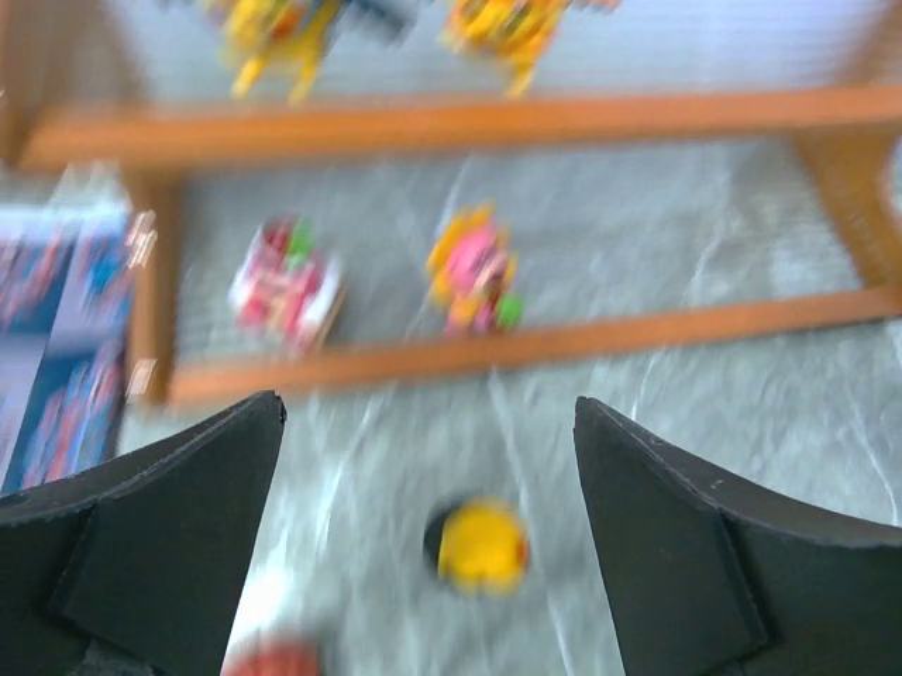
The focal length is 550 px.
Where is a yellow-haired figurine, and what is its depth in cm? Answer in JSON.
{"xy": [471, 266], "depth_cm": 28.1}
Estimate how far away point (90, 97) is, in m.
0.204
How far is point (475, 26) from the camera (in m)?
0.189
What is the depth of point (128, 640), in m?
0.079
